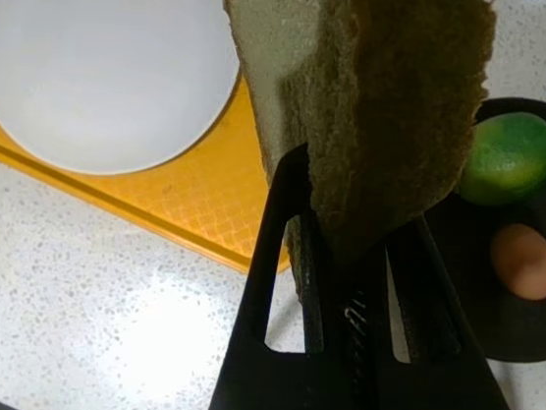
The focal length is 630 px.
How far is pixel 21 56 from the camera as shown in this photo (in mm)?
486

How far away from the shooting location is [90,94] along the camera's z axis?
487 millimetres

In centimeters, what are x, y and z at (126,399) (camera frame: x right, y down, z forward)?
(-11.2, 14.8, 48.2)

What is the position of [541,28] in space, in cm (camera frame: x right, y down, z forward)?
(21.9, -14.5, 51.0)

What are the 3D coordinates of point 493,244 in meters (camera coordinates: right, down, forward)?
(0.164, 0.029, 0.470)

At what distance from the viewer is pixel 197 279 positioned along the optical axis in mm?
491

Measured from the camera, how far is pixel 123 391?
48.3 cm

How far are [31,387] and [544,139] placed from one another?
0.419 meters

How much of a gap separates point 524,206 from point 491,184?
68 millimetres

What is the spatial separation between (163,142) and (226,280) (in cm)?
11.7

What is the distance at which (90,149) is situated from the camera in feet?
1.574

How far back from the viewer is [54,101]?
0.485m

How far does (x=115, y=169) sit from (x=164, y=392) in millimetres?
174

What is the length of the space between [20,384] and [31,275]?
0.272ft

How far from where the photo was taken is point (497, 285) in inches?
19.05

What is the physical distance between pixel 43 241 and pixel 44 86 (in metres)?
0.120

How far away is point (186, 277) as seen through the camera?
491 millimetres

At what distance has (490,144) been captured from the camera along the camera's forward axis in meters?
0.441
